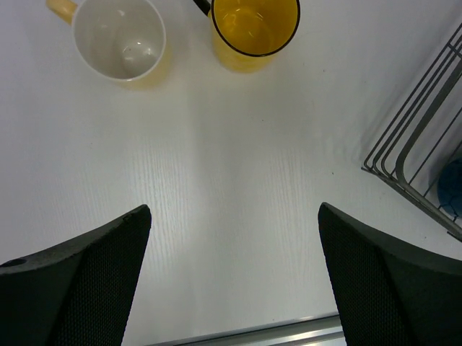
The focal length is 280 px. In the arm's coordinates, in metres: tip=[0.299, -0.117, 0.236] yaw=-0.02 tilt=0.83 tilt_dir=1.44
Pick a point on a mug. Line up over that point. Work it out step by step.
Mug: pixel (250, 29)
Going straight down, the gripper lands at: (213, 178)
Error right in the image ~ 0.047 m
Error up in the image ~ 0.188 m
Image right, in the arm's axes = (cos(yaw), sin(yaw)) = (cos(-0.02), sin(-0.02)) = (1.000, -0.020)
Image up, in the arm's axes = (-sin(yaw), cos(yaw)) = (0.020, 1.000)
Move = error right * image right + error up * image up = 0.047 * (1.000, -0.020) + 0.188 * (0.020, 1.000) = (0.051, 0.187) m
New position = tip + move = (0.299, -0.117) + (0.051, 0.187) = (0.350, 0.070) m
Length of the move = sqrt(0.051**2 + 0.187**2) = 0.194 m
Lined up to begin with (within 0.02 m)? 0.194 >= 0.02, so no
